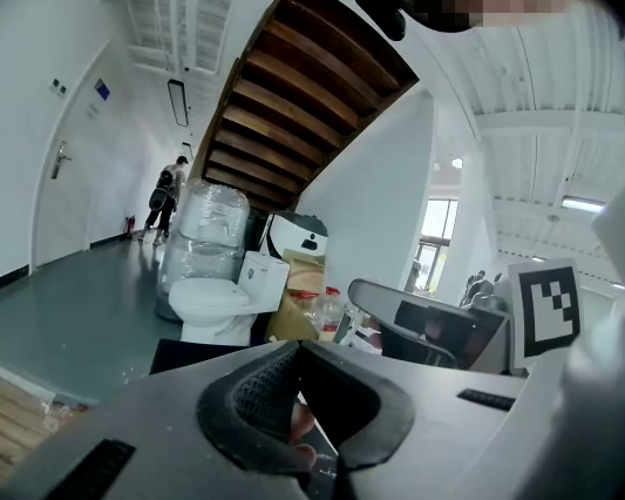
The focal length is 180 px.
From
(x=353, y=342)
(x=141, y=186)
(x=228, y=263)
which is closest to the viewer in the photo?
(x=353, y=342)

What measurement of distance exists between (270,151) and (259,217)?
31.31 inches

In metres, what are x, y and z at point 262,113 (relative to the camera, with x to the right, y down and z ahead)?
(-0.481, -1.375, 1.484)

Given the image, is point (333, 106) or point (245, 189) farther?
point (245, 189)

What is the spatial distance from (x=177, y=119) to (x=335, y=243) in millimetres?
3279

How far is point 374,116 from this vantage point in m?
1.526

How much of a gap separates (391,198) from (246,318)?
4.723 ft

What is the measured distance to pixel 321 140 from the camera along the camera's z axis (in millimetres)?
1793

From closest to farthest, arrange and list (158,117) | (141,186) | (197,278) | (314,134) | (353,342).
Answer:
(353,342) → (197,278) → (314,134) → (158,117) → (141,186)

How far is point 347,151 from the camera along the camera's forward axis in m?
1.851

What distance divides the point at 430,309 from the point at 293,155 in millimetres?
2265

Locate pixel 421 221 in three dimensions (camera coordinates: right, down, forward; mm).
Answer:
(793, -210, 1188)

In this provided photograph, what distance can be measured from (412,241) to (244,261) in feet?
4.020

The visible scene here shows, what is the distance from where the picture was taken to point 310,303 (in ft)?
4.306

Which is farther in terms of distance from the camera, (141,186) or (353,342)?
(141,186)

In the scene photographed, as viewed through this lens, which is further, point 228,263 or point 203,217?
point 228,263

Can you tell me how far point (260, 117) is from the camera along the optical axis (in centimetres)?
154.0

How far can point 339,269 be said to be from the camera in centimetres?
162.0

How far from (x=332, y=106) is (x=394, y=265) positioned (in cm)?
154.4

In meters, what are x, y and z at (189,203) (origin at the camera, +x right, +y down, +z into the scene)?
(-0.894, -0.347, 1.108)

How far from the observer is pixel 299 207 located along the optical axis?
243.9 centimetres

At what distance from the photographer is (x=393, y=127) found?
4.710 feet

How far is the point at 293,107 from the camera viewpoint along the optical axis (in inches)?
57.69
